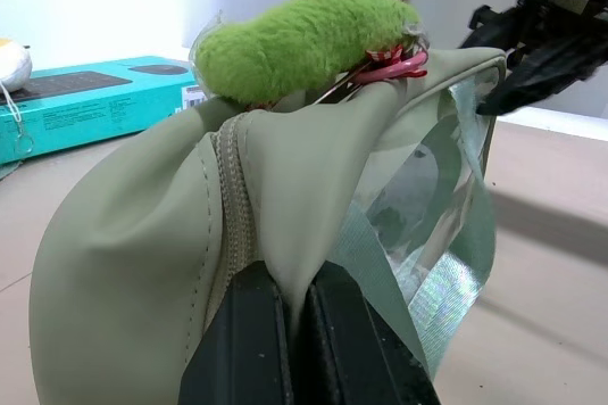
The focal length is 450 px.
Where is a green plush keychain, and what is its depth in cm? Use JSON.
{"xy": [316, 35], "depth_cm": 11.9}
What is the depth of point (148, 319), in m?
0.11
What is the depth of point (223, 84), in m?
0.12
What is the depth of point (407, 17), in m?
0.13
